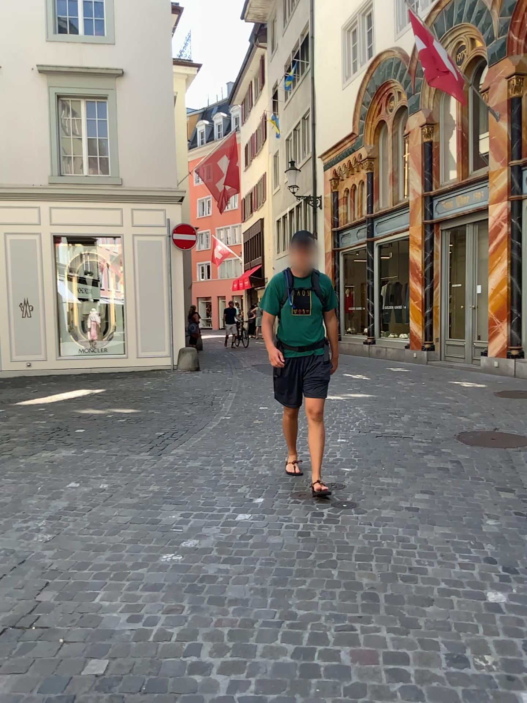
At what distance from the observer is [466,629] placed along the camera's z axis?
7.83 feet

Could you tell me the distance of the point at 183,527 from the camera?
356cm

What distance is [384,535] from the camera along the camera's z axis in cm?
336

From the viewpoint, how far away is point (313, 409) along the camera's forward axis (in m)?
4.24

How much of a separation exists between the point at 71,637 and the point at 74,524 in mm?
1316

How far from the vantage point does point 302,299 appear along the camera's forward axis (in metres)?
4.24

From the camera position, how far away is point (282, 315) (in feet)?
14.0

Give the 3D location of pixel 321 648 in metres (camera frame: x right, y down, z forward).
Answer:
(0.22, 1.15, 2.25)

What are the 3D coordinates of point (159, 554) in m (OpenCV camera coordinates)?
(-0.57, 1.11, 3.16)

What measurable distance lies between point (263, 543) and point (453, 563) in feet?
3.30

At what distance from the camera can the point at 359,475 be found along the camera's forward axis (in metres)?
4.51

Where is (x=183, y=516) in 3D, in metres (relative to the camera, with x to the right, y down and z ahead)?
(-0.52, 1.07, 3.75)

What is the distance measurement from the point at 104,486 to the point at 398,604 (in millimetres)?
2587

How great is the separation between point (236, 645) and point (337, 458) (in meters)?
2.76

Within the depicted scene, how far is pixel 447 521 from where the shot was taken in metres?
3.57

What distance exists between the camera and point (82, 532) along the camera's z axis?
3.53 m
